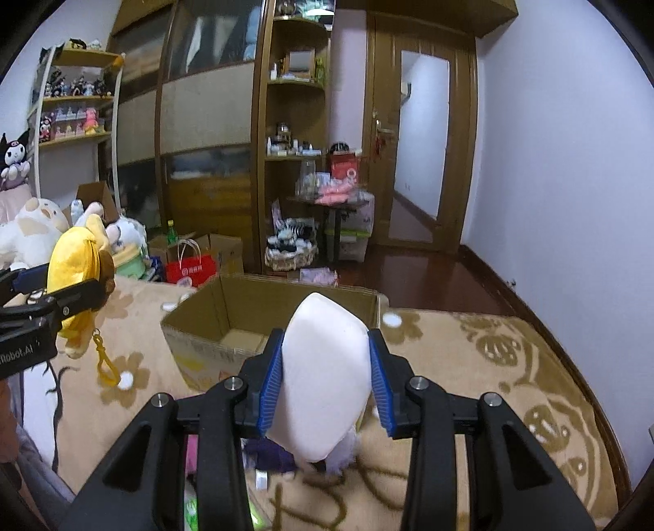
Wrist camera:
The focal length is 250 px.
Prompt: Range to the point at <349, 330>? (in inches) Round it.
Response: Around 4 in

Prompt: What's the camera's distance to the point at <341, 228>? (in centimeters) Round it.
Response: Around 153 cm

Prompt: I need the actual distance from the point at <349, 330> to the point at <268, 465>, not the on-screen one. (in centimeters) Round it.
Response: Around 20 cm

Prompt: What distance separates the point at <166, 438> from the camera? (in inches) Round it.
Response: Around 2 in

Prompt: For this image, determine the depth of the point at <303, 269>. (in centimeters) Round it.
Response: Around 130 cm

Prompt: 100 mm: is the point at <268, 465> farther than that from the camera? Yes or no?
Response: Yes

